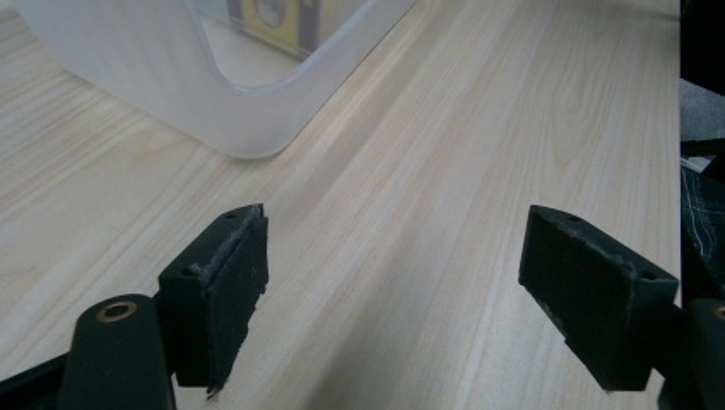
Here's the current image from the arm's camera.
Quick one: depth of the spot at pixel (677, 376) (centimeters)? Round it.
6
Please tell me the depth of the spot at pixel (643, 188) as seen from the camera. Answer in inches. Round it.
8
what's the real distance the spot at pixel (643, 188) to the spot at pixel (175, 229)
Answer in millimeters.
243
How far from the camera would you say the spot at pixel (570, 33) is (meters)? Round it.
0.29
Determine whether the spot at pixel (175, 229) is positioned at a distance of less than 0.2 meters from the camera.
yes
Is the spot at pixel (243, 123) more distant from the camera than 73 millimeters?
yes
